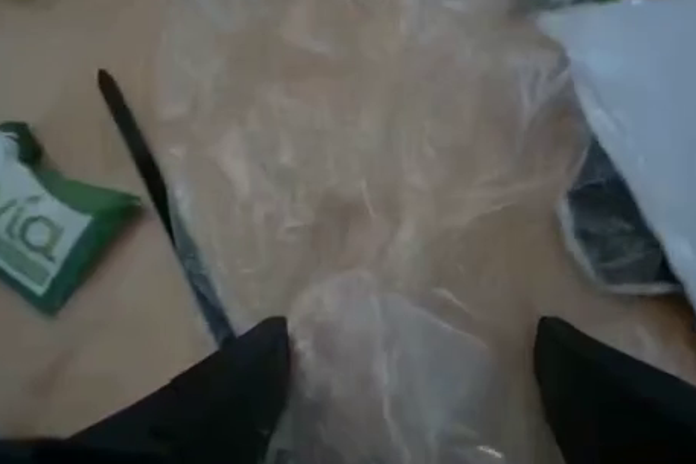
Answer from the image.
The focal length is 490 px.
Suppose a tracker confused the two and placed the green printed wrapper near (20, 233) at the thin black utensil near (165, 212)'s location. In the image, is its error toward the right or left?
right

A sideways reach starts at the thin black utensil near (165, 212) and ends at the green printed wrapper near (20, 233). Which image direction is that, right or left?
left

